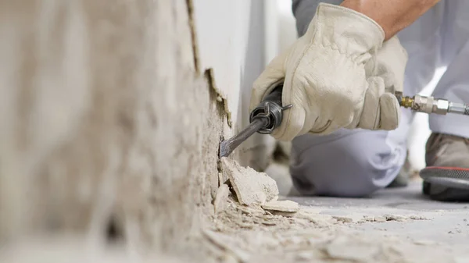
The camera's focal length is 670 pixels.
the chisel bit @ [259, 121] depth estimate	0.83 metres.
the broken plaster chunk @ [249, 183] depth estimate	0.78 metres.
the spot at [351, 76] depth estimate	0.87 metres.
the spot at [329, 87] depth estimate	0.84 metres.
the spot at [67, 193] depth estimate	0.50 metres.
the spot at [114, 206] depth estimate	0.51 metres.
